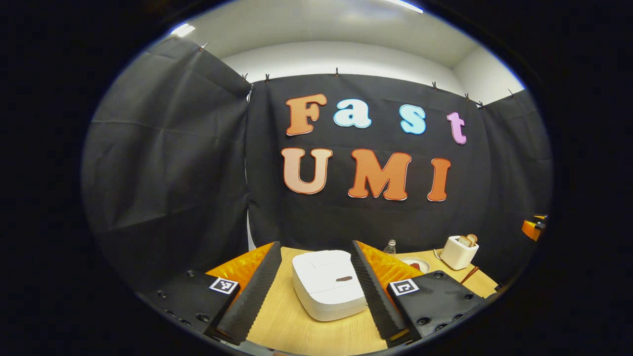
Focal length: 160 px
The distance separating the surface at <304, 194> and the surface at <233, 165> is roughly 19.9 in.
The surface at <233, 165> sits 35.9 in from the camera.
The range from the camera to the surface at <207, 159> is 27.5 in.
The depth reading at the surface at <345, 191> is 35.9 in.
